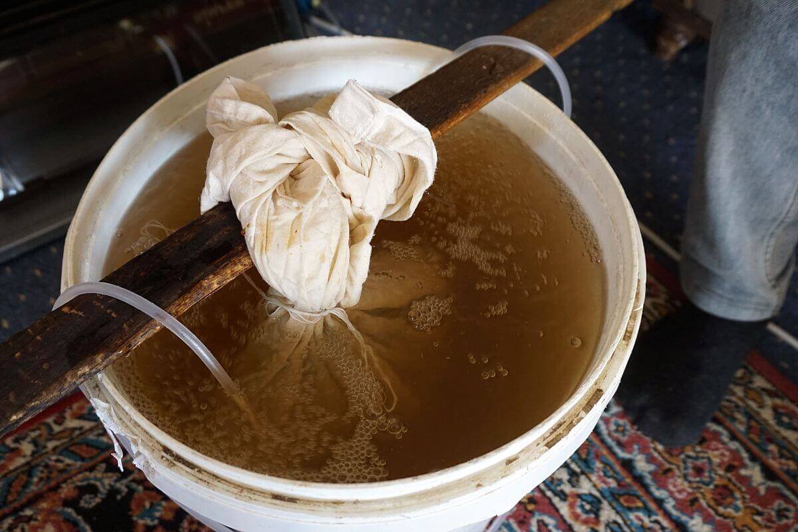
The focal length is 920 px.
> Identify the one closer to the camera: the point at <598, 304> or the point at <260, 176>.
Pretty sure it's the point at <260, 176>.
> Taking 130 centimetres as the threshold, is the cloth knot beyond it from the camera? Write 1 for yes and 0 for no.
0
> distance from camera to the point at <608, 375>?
54.6 centimetres, roughly.
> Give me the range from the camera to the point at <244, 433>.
Somewhere near 56.9 centimetres.
